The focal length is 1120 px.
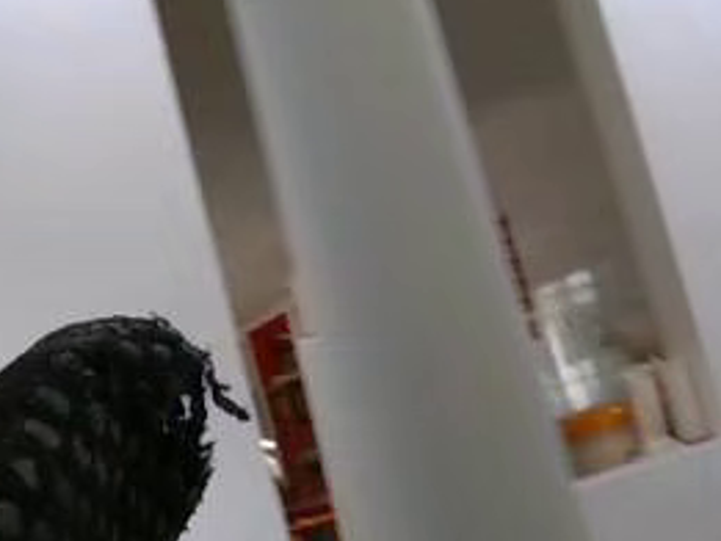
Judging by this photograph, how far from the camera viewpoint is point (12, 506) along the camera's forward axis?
0.225ft

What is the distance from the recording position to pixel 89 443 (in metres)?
0.079

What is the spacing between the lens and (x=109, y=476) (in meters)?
0.081

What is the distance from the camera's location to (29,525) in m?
0.069

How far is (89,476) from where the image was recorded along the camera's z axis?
0.078 meters
